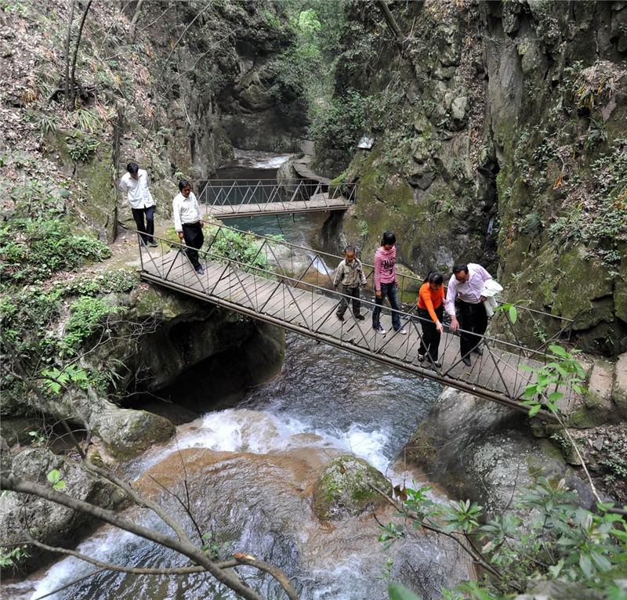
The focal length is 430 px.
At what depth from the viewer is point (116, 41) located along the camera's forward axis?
1420cm

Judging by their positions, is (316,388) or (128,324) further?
(316,388)

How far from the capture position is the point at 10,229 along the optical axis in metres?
7.87

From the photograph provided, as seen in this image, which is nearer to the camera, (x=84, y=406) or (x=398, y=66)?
(x=84, y=406)

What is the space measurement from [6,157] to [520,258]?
10.9 metres

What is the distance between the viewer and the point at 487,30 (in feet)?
40.8

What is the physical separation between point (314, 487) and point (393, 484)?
1362mm

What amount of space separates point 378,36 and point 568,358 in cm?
1763

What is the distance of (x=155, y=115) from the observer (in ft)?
47.2

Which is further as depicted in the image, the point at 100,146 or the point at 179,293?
the point at 100,146

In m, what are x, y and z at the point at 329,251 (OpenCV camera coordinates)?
(0.64, -1.92, 17.33)

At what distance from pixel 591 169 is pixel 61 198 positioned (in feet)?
34.0

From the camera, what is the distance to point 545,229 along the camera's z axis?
8.82m

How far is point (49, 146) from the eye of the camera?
9.66 metres

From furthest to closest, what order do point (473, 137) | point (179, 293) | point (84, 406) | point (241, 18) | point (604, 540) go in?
1. point (241, 18)
2. point (473, 137)
3. point (179, 293)
4. point (84, 406)
5. point (604, 540)

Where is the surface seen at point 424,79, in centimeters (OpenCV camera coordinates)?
(374, -743, 1464)

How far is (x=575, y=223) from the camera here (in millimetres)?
7758

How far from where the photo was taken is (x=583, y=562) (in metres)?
2.20

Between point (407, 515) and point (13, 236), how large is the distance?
803cm

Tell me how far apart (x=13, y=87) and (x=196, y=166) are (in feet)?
44.8

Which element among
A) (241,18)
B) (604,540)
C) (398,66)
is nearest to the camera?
(604,540)

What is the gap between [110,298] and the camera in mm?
7820

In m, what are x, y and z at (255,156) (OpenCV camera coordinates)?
(-4.11, -10.27, 31.03)
